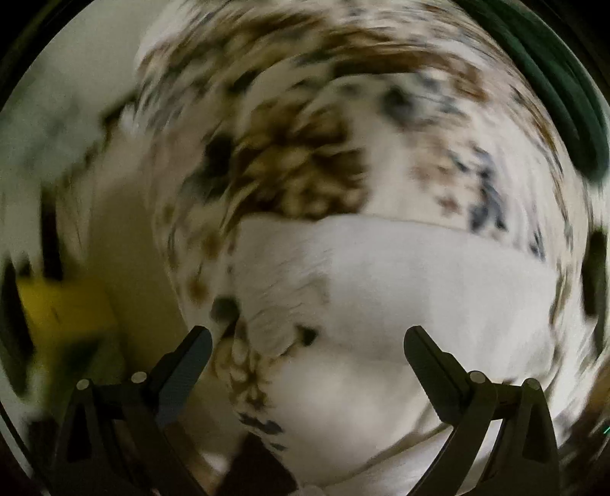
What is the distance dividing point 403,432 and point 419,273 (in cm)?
14.9

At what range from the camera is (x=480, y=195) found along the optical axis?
0.509ft

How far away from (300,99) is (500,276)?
0.229 m

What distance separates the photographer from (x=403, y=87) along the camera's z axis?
15.6 centimetres

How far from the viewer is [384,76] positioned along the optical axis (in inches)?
6.15

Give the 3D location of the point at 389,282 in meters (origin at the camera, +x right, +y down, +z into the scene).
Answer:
(0.061, 0.018, 0.163)

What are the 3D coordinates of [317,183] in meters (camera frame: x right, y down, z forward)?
(0.008, -0.052, 0.156)

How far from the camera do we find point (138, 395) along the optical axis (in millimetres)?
51

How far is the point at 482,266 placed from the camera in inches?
6.05

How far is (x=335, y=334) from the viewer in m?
0.166

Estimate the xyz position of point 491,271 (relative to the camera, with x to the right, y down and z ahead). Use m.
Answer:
(0.158, 0.012, 0.153)

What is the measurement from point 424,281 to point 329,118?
0.474 ft

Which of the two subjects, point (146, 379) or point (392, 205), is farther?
point (392, 205)

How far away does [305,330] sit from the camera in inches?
6.39

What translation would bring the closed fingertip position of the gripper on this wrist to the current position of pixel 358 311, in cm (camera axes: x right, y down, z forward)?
(3.8, 0.4, 3.2)

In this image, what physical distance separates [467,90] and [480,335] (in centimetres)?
25.9

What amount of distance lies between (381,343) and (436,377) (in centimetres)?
9.2

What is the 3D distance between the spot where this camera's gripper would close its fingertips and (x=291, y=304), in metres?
0.031

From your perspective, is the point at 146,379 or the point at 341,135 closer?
the point at 146,379

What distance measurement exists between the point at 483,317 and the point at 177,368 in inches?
8.51

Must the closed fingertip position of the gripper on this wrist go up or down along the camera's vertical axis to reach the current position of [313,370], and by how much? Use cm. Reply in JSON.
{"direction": "down", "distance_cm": 5.1}

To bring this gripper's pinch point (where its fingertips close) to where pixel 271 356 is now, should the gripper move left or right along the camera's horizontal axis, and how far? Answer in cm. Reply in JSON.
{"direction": "left", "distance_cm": 2.6}

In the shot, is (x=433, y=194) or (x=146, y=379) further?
(x=433, y=194)

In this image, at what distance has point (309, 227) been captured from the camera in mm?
156

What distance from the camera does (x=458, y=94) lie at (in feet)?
0.531
